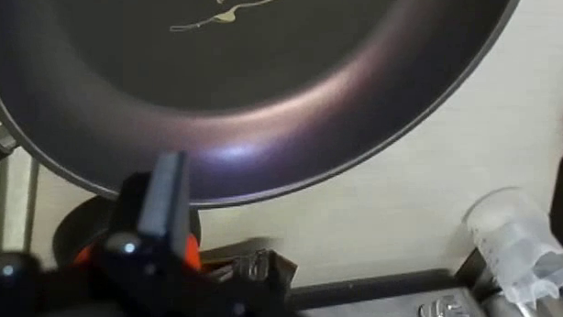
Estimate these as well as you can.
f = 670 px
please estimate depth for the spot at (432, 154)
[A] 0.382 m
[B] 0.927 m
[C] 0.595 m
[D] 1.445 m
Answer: C
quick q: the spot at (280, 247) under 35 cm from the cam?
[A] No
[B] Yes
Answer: A
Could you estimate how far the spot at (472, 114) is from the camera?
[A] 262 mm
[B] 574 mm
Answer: B
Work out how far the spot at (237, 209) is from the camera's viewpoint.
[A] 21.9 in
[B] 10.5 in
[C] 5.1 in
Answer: A
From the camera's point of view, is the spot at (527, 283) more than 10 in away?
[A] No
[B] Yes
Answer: B
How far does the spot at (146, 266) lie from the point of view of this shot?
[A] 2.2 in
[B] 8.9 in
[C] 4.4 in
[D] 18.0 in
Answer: C
